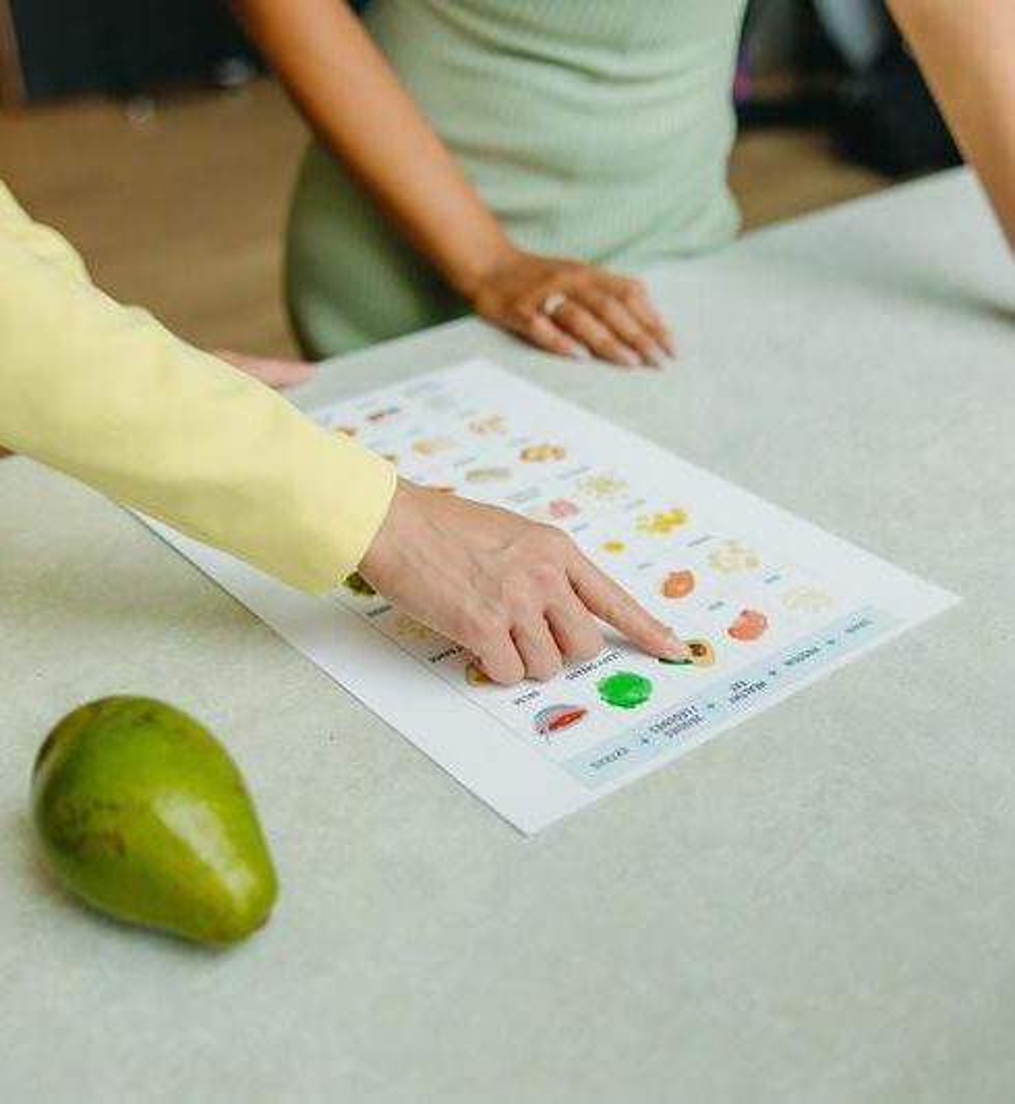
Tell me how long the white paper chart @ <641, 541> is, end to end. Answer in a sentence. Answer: I'd guess 0.330 m.
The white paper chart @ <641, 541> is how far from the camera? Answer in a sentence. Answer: It's about 1.052 m away.
